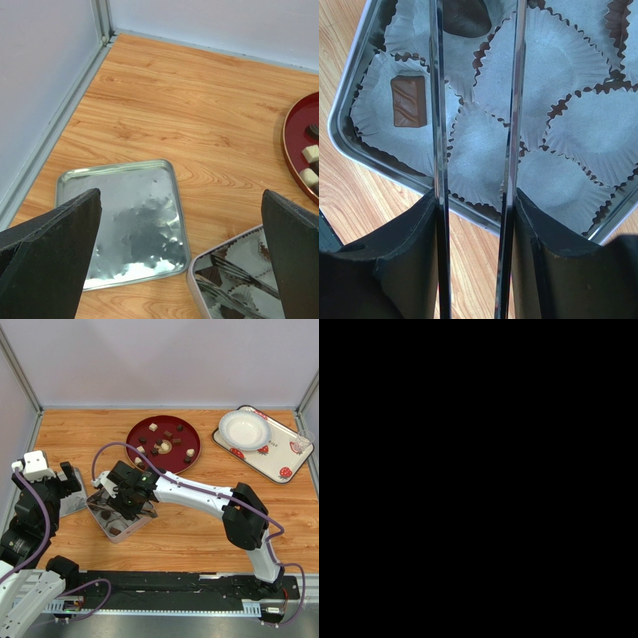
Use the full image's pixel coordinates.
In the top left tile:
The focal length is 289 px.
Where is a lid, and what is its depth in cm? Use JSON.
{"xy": [121, 226], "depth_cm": 42.9}
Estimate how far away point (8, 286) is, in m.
0.070
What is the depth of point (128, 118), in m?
0.541
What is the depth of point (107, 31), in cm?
69.5
